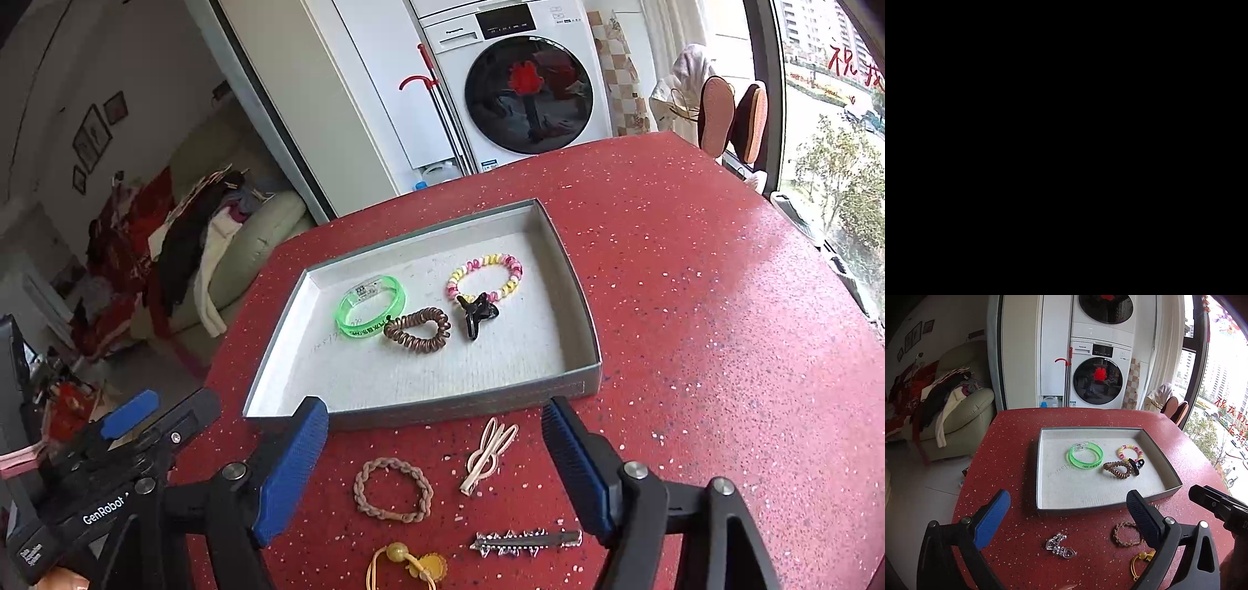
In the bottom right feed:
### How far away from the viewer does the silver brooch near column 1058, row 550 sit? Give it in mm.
164

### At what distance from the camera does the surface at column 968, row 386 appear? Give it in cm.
80.5

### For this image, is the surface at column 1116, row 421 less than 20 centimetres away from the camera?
No.

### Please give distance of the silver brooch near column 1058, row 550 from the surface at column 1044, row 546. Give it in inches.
0.9

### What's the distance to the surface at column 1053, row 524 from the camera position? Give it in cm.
20.1

